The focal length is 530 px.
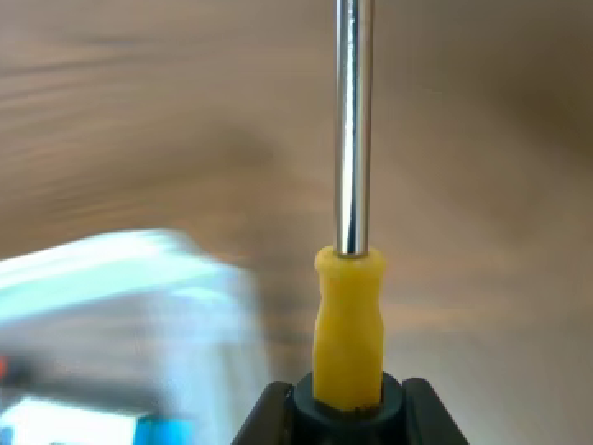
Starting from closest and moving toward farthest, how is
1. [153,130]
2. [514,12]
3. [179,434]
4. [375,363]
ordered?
[375,363] → [514,12] → [179,434] → [153,130]

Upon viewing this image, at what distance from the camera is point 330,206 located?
0.31 metres

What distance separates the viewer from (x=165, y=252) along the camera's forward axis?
330 millimetres

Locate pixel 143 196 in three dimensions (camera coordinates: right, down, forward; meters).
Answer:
(-0.094, -0.016, 0.339)

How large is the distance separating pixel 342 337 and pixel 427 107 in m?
0.23

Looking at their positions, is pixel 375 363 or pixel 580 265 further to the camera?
pixel 580 265

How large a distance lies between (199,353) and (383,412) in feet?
0.82

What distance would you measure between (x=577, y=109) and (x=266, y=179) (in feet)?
0.57

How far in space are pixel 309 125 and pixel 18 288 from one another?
21.8 centimetres

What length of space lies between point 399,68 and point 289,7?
7.8 centimetres

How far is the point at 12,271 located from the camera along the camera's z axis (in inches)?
14.30

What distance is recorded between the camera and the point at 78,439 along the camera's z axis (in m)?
0.31

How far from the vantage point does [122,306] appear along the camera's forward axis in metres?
0.33

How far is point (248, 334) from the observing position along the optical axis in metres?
0.31

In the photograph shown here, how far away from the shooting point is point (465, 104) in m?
0.28

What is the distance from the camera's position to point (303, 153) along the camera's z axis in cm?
30.9

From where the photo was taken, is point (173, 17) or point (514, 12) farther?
point (173, 17)

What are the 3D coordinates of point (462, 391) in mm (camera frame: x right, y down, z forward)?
(86, 88, 269)

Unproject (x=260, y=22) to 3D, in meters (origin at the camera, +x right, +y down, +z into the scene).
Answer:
(-0.021, -0.121, 0.326)

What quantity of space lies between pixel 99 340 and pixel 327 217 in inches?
6.39

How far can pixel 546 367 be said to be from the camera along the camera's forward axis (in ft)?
0.84

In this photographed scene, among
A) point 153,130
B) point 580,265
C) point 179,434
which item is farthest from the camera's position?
point 153,130

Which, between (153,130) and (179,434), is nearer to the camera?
(179,434)
